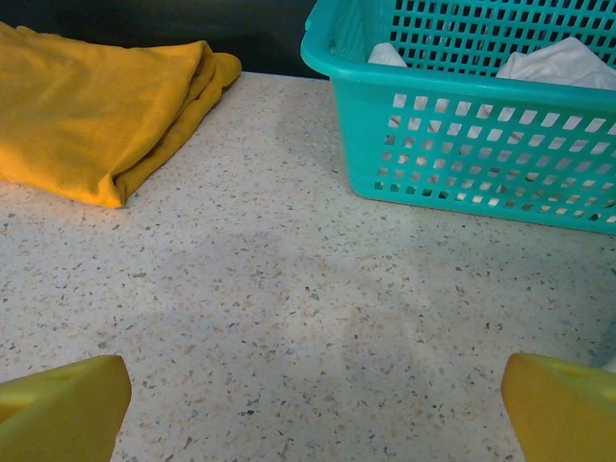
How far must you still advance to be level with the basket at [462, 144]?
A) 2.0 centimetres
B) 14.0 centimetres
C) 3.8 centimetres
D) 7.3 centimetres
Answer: B
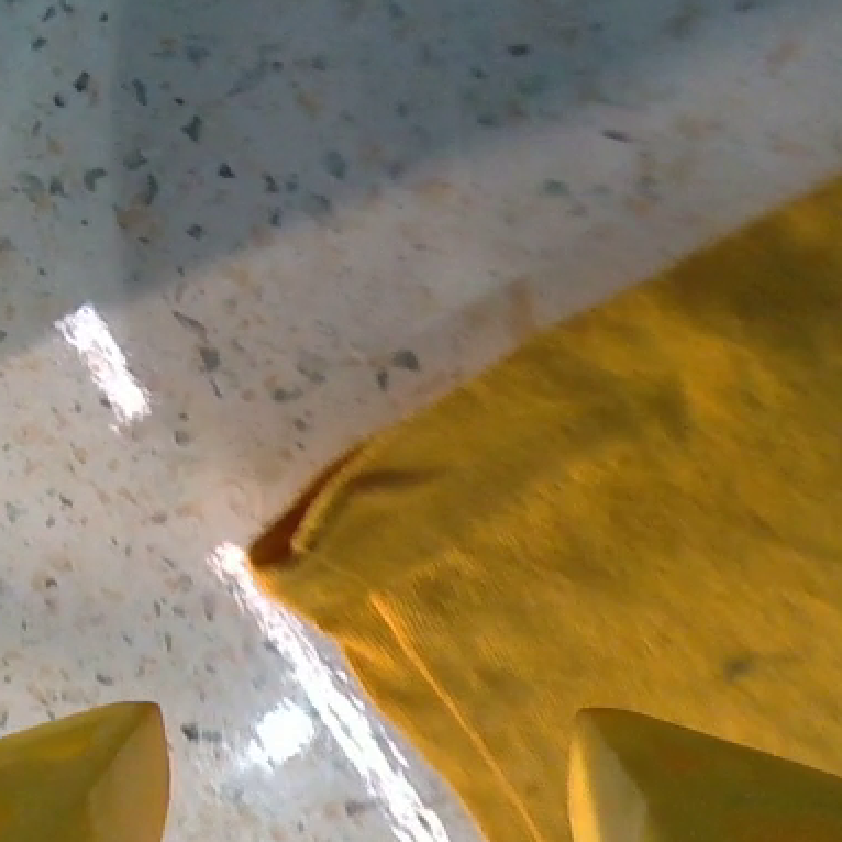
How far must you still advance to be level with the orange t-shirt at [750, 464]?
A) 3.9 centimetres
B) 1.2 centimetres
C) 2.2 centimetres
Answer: C
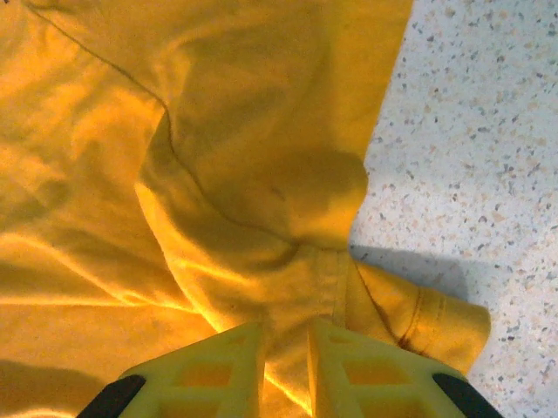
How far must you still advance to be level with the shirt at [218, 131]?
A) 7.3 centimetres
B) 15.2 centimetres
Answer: A
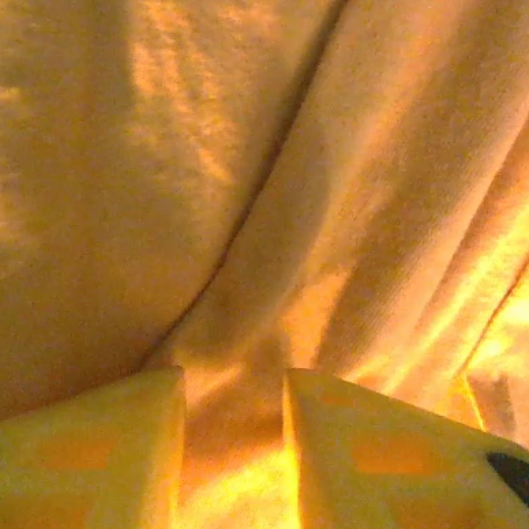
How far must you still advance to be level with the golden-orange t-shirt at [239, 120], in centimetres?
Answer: 1.1 centimetres
